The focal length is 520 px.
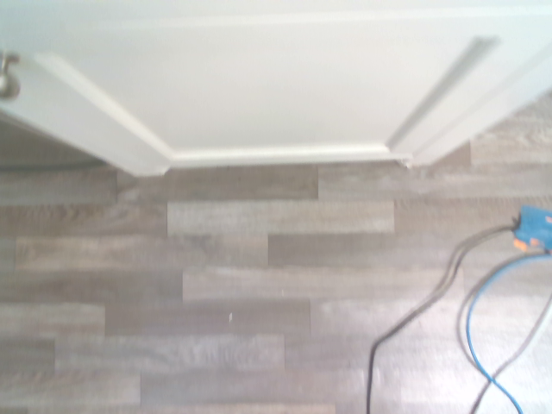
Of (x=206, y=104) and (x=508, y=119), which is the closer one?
(x=206, y=104)

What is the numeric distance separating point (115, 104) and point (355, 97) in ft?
0.911

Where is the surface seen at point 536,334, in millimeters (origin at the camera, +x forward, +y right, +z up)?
(1009, 496, -251)

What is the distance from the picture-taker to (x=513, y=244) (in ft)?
3.339

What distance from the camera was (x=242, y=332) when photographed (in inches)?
40.11

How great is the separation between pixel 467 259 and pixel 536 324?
17.9 cm

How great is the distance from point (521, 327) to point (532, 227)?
19.3cm

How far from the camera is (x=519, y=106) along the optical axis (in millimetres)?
676

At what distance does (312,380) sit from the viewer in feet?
3.323

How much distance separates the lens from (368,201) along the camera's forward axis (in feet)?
3.365

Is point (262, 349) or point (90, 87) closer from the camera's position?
point (90, 87)

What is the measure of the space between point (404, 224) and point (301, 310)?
26.2 centimetres

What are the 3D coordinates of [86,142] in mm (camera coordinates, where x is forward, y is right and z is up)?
(735, -266, 84)

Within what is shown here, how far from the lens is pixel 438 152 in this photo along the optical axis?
0.908 m

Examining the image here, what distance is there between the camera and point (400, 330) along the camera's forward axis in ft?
3.328

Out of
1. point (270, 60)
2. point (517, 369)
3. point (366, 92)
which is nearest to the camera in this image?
point (270, 60)

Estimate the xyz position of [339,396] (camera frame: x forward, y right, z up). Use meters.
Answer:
(1.011, 0.119, -0.372)

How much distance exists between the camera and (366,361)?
3.323 ft

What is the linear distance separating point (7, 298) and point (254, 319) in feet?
1.588

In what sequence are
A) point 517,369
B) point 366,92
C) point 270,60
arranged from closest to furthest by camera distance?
1. point 270,60
2. point 366,92
3. point 517,369

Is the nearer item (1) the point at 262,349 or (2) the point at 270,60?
(2) the point at 270,60

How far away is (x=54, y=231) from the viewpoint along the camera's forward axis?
3.386 ft

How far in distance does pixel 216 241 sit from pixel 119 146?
1.056 ft
